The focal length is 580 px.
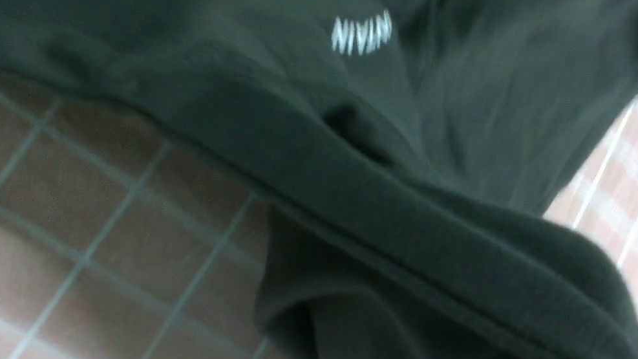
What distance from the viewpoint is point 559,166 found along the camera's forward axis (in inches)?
15.10

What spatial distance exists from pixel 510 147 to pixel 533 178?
28 mm

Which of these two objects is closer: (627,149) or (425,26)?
(425,26)

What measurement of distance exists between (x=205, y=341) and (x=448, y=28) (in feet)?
0.705

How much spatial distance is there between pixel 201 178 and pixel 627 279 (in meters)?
0.307

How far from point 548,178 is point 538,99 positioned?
0.171 feet

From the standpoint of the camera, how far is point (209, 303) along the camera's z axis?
0.298 m

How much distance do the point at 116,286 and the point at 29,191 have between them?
0.058m

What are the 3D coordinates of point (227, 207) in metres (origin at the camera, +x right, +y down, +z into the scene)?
(-0.047, 0.015, 0.305)

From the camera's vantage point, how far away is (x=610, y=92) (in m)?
0.402

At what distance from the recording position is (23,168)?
0.895 feet

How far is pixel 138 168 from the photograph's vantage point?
0.954 ft

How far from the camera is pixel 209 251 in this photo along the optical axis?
300 mm

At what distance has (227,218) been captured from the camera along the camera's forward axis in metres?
0.304

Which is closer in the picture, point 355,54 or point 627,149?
point 355,54

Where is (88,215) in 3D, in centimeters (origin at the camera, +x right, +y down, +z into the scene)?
(-10.8, 1.7, 28.1)

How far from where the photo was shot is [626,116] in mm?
415

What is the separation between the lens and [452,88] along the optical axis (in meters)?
0.339

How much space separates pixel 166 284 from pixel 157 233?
26mm

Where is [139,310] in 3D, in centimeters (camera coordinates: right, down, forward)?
(-8.6, 6.3, 28.6)

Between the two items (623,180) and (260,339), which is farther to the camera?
(623,180)
